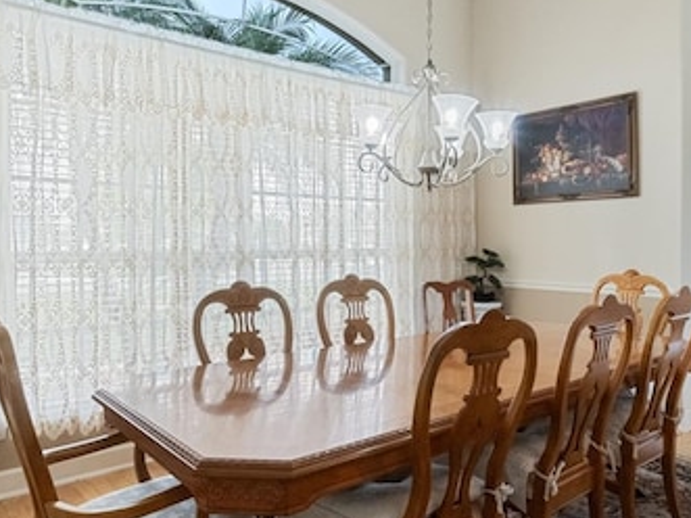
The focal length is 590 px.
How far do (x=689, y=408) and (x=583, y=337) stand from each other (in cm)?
157

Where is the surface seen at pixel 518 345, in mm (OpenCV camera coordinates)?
(808, 399, 2682)

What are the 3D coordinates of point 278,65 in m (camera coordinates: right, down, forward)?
(-0.40, -1.19, 3.61)

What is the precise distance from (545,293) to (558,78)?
5.29 ft

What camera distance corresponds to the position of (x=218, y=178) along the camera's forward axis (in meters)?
3.40

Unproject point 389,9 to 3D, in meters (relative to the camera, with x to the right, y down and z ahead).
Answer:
(0.34, -1.87, 4.32)

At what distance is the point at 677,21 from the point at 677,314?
2392 millimetres

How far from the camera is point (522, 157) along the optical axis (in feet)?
14.8

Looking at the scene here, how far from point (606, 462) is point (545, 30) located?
3358mm

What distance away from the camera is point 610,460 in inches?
85.9

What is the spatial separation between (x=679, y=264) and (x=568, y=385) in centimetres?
230

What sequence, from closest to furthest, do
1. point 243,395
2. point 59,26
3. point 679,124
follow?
point 243,395, point 59,26, point 679,124

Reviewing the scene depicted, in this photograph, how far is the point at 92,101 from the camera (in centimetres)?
301

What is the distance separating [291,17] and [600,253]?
2.69 meters

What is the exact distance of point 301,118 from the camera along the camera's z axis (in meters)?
3.74

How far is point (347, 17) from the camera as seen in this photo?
4.10 meters

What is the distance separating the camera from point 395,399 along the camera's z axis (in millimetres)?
1847

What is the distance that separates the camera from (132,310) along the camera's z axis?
3140mm

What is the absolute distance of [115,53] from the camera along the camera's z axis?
306cm

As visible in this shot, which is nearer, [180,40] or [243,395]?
[243,395]

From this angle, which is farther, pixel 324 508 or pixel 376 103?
pixel 376 103

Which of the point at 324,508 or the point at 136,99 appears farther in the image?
the point at 136,99

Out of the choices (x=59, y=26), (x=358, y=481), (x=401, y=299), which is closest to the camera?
(x=358, y=481)
